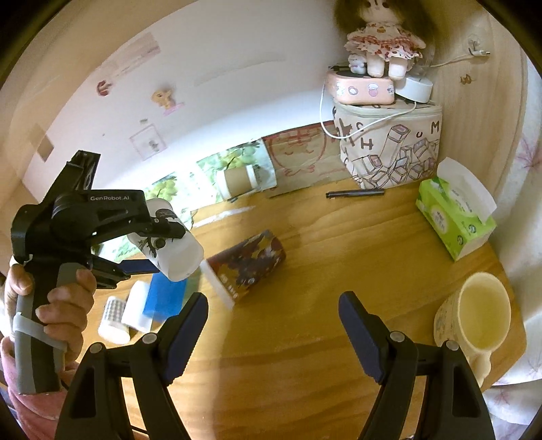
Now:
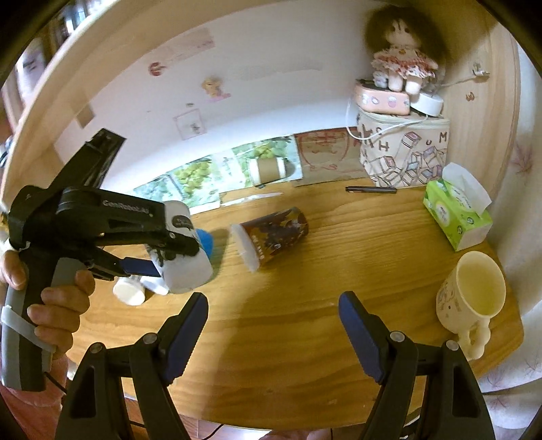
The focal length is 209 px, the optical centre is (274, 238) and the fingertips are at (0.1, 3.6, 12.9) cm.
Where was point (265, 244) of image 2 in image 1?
[237, 282]
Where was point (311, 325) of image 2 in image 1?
[298, 363]
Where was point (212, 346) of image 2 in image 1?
[196, 387]
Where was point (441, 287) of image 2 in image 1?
[439, 312]
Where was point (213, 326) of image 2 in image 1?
[195, 366]
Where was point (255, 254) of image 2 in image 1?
[227, 294]
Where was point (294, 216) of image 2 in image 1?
[266, 243]
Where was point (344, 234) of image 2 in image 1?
[329, 253]
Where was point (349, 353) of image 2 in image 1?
[338, 388]
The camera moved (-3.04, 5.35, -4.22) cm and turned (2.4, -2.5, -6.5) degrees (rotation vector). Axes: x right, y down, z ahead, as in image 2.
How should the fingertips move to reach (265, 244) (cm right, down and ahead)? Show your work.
Same point in image 1: (237, 282)
Lens distortion: small
Without the rotation = (237, 282) rotated by (-2.4, 2.5, 6.5) degrees = (241, 287)
Disparity in y = 287 − 244 = 43 px
Pixels from centre = 287 − 238 = 49 px
Depth = (focal length × move down − pixels from centre × move ahead) / disparity = (209 × 5.35 − 49 × (-4.22)) / 43 = (1118.15 − (-206.78)) / 43 = 1324.93 / 43 = 30.8 cm
Right of the camera = (x − centre x) × depth / focal length = (265 − 274) × 30.8 / 209 = -1.3 cm
Down from the camera = (y − centre y) × depth / focal length = (244 − 238) × 30.8 / 209 = 0.9 cm
From the fingertips = (right, down, depth) − fingertips = (-1.3, 0.9, 30.8) − (0.1, 3.6, 12.9) = (-1.4, -2.7, 17.9) cm
Between the fingers? no
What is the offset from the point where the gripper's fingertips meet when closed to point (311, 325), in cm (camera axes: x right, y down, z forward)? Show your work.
Same point in image 1: (298, 363)
Lens distortion: too large to triangulate
Depth ≈ 26.6 cm
Right of the camera ≈ 5.1 cm
Down from the camera ≈ 11.9 cm
From the fingertips = (right, down, depth) − fingertips = (5.1, 11.9, 26.6) − (0.1, 3.6, 12.9) = (5.0, 8.3, 13.7) cm
Between the fingers? no
